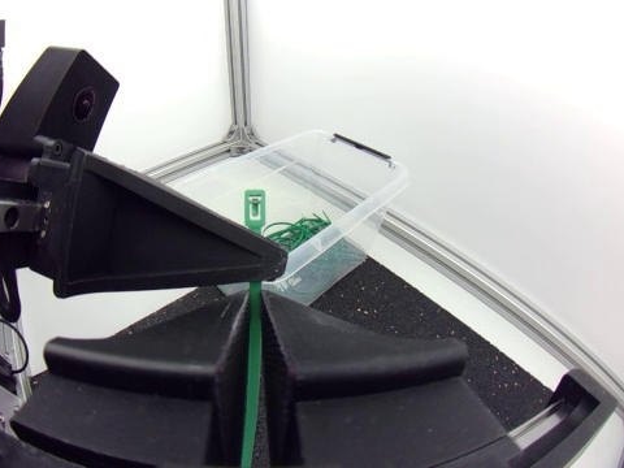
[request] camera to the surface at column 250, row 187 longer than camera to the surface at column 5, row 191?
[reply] yes
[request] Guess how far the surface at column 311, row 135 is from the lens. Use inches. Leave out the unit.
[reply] 18.6
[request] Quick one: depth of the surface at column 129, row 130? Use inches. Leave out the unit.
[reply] 22.1
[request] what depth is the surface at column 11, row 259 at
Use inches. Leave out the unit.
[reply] 2.3
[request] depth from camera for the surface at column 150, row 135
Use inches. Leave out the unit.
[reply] 24.0
